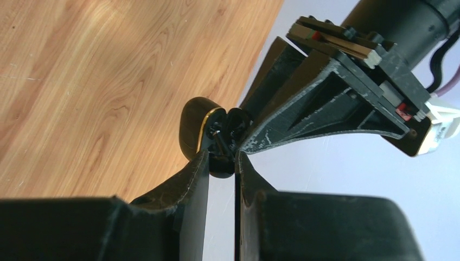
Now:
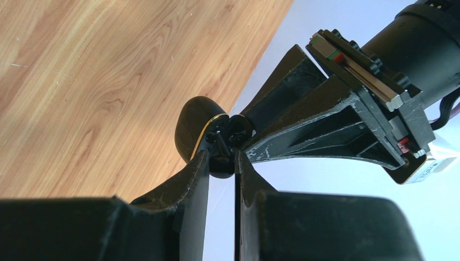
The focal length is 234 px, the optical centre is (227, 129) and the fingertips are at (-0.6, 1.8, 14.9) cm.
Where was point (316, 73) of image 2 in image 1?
[300, 58]
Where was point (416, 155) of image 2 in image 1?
[417, 118]
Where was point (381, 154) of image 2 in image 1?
[382, 124]
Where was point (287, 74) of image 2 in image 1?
[273, 63]
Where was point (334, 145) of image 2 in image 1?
[334, 122]
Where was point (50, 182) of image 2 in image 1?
[68, 188]
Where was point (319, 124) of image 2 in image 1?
[310, 100]
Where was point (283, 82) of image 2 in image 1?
[272, 71]
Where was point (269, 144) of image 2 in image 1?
[268, 129]
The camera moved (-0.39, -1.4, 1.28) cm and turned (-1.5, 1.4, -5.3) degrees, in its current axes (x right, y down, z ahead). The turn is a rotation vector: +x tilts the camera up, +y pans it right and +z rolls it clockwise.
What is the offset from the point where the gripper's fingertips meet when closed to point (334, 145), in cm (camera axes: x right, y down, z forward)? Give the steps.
Match in image 1: (334, 122)
Lens distortion: small
Without the rotation = (334, 122) rotated by (1.5, -1.4, 5.3) degrees = (328, 126)
Disparity in y = 126 − 145 = -19 px
Pixels from centre = 126 − 129 = -3 px
Depth = (focal length × move down − pixels from centre × move ahead) ÷ disparity = (234 × (-1.4) − (-3) × 1.28) ÷ (-19) = (-327.6 − (-3.84)) ÷ (-19) = -323.76 ÷ (-19) = 17.0 cm
Right of the camera = (x − centre x) × depth ÷ focal length = (334 − 227) × 17.0 ÷ 234 = 7.8 cm
Down from the camera = (y − centre y) × depth ÷ focal length = (145 − 129) × 17.0 ÷ 234 = 1.2 cm
Offset = (right, down, depth) − fingertips = (7.8, 1.2, 17.0) − (-0.6, 1.8, 14.9) = (8.4, -0.6, 2.1) cm
Between the fingers? no
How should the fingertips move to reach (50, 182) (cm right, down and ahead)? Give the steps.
Match in image 1: (68, 188)
Lens distortion: small
Without the rotation = (68, 188) rotated by (1.5, -1.4, 5.3) degrees = (56, 167)
Disparity in y = 167 − 182 = -15 px
Pixels from centre = 167 − 129 = 38 px
Depth = (focal length × move down − pixels from centre × move ahead) ÷ disparity = (234 × (-1.4) − 38 × 1.28) ÷ (-15) = (-327.6 − 48.64) ÷ (-15) = -376.24 ÷ (-15) = 25.1 cm
Right of the camera ≈ -19.3 cm
Down from the camera ≈ 5.8 cm
Offset = (right, down, depth) − fingertips = (-19.3, 5.8, 25.1) − (-0.6, 1.8, 14.9) = (-18.7, 4.0, 10.2) cm
Between the fingers? no
